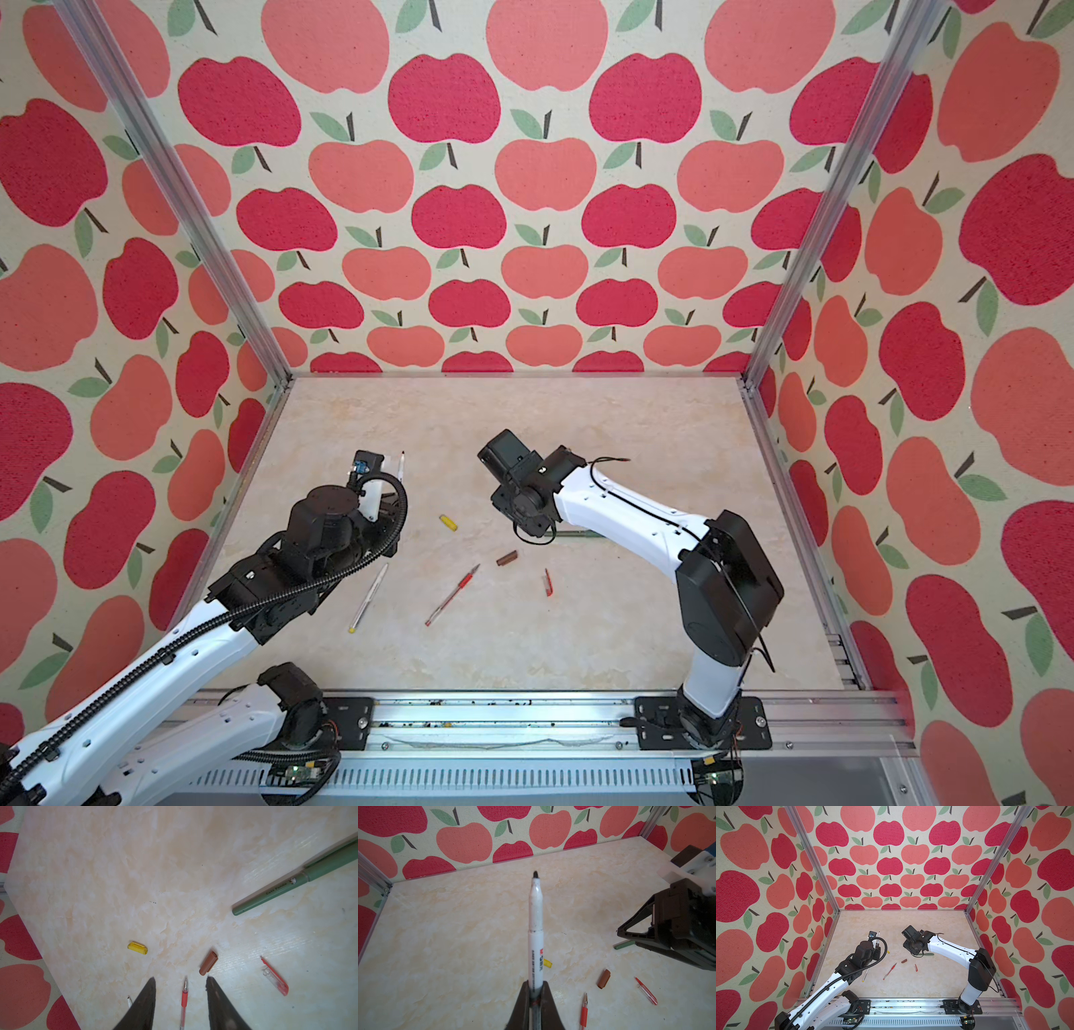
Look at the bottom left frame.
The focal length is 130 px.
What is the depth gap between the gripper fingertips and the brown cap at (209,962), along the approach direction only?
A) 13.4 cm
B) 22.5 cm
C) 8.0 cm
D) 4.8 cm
C
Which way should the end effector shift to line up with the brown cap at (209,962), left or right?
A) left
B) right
B
